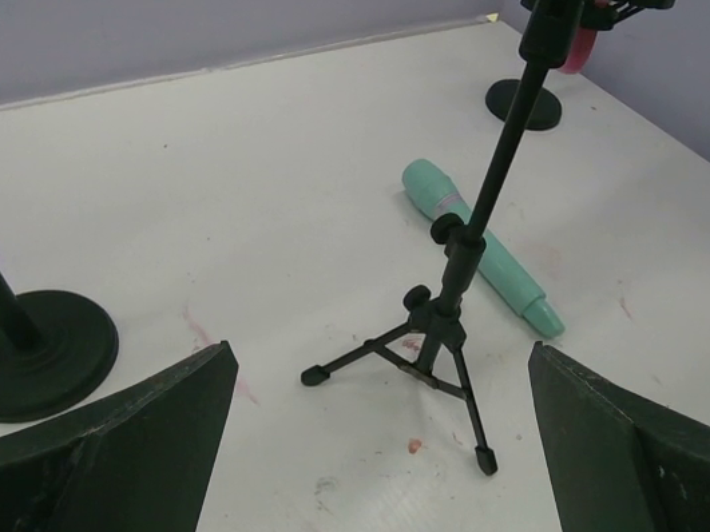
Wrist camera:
**Give me the side offset to the teal-green microphone at pixel (x=431, y=189), measured from the fingertips. [centimeters]**
Right 3.5 centimetres

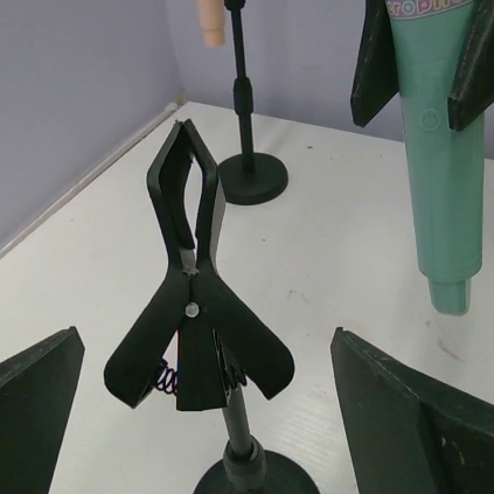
**Give me the side offset to the teal microphone at pixel (x=430, y=28), measured from the fingertips. [centimeters]**
Right 8.4 centimetres

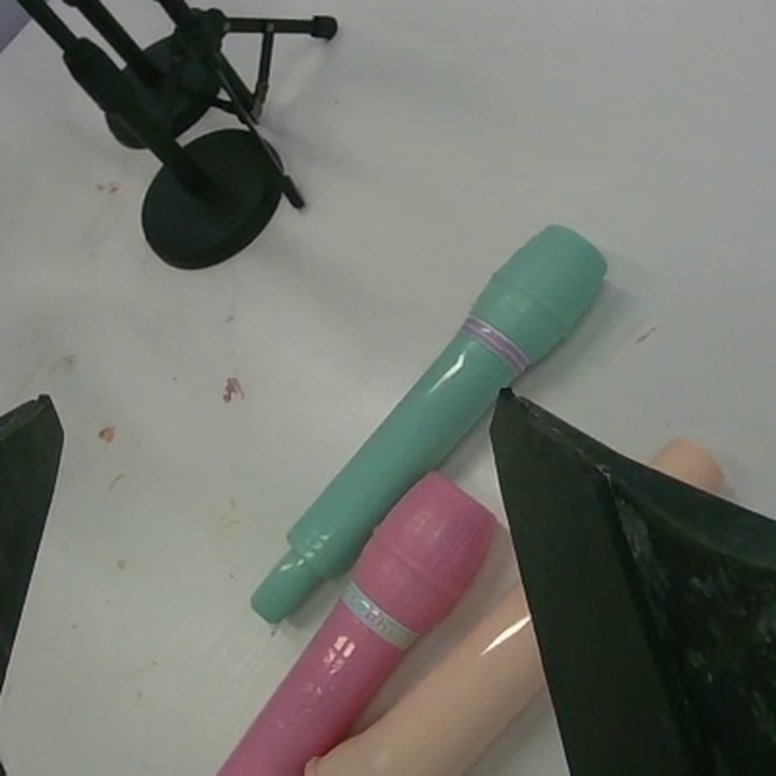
**Give me the side offset to the glossy pink microphone at pixel (x=423, y=553), measured from the fingertips. [centimeters]**
Right 5.6 centimetres

